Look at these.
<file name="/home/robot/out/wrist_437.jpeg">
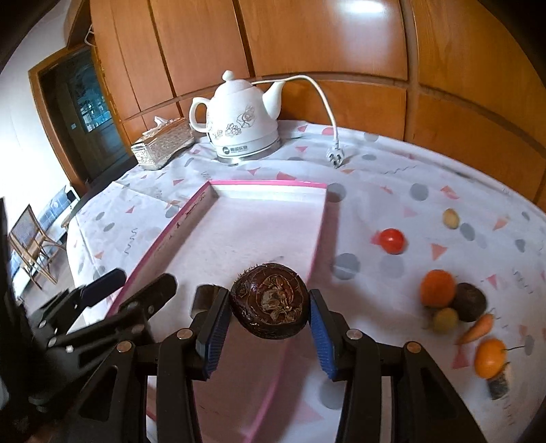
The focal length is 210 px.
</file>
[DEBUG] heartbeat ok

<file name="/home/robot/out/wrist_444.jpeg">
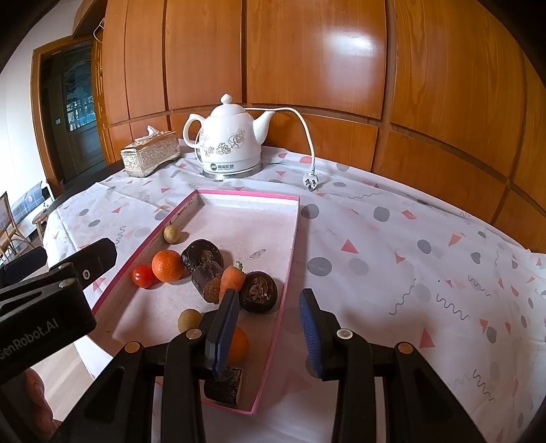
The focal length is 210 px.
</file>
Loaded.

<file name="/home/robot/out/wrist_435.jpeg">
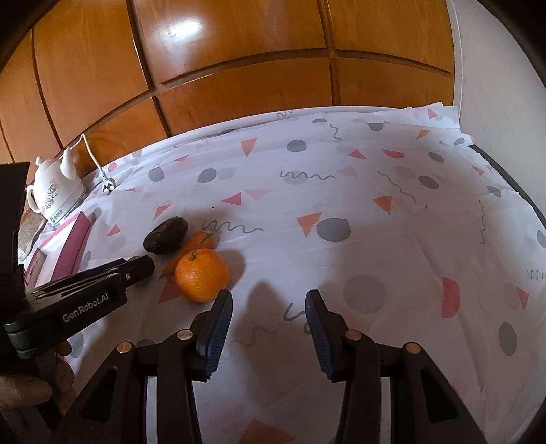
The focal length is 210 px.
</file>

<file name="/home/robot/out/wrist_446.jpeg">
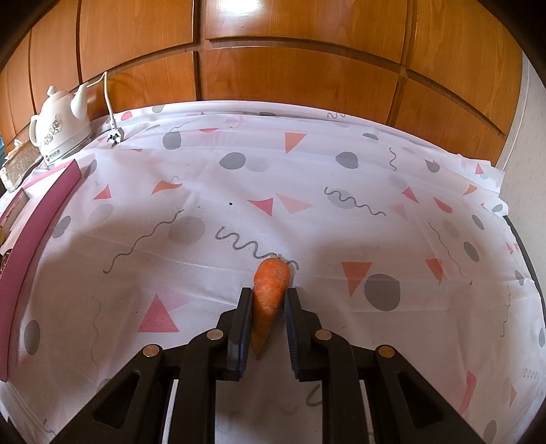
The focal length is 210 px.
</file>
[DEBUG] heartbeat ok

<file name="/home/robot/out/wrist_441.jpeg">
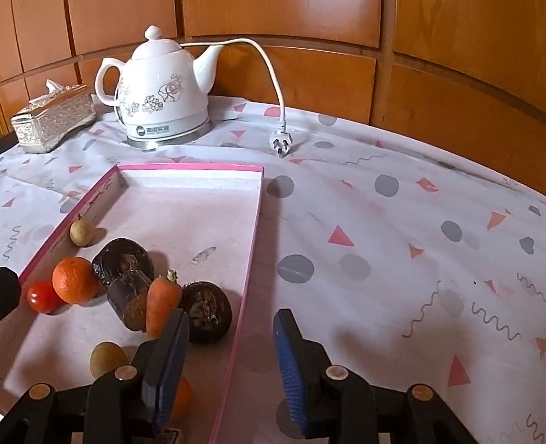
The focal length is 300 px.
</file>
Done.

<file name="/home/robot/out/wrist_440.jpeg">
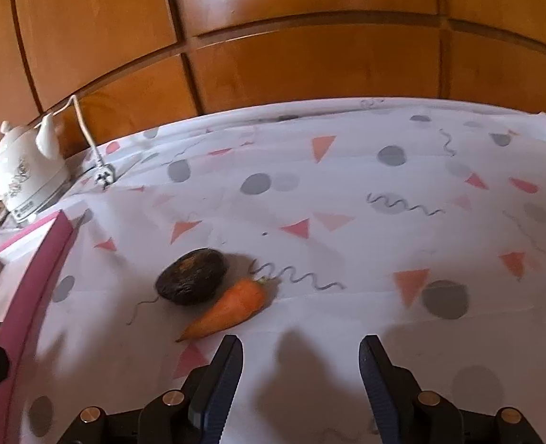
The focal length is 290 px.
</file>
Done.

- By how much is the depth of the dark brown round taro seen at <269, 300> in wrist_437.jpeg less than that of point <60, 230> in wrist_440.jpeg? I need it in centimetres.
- 16.7 cm
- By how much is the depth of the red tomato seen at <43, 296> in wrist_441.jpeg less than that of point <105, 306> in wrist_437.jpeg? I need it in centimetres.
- 3.9 cm
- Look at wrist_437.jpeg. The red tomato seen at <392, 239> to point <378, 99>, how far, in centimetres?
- 31.6 cm
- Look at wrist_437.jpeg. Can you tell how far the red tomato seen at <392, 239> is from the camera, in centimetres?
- 19.2 cm
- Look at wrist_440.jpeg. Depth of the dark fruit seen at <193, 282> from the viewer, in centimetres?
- 16.3 cm
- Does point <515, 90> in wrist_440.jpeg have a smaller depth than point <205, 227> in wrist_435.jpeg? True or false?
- false
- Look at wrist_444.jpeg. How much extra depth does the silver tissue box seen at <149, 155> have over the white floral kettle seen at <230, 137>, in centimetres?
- 10.2 cm
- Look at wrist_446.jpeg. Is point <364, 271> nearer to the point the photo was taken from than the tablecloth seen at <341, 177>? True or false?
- true
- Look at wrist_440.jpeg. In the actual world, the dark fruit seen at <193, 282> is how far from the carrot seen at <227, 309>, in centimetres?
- 2.6 cm
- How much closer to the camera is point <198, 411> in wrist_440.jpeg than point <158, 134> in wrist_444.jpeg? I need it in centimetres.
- 45.8 cm
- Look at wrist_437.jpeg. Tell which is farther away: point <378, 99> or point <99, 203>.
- point <99, 203>
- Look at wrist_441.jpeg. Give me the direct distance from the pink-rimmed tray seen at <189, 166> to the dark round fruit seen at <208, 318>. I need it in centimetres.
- 19.6 cm
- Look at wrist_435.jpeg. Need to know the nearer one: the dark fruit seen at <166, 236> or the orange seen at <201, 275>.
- the orange
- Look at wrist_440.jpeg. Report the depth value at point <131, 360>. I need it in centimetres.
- 14.8 cm
